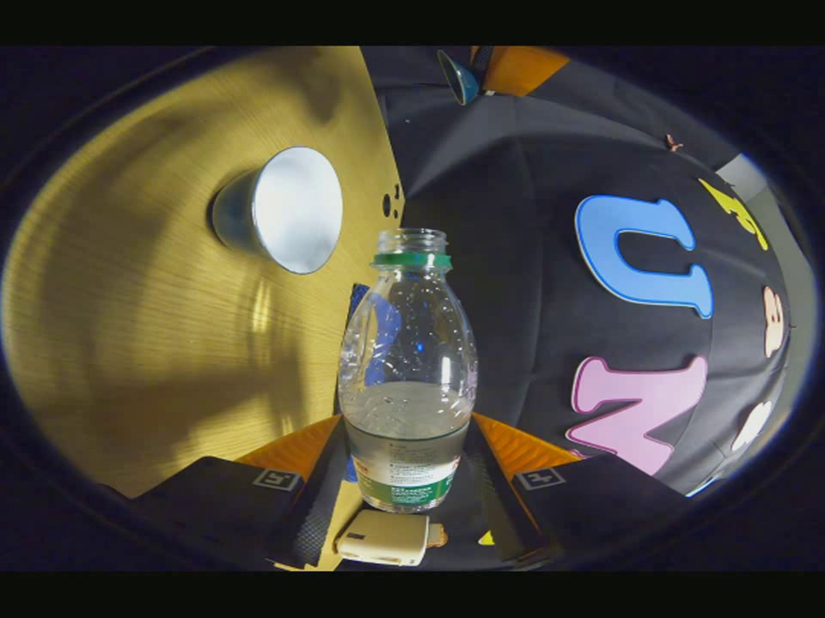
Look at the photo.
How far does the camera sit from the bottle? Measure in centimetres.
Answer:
From the viewpoint of this photo, the bottle is 10.7 centimetres away.
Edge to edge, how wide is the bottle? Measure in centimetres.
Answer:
The bottle is roughly 5.9 centimetres across.
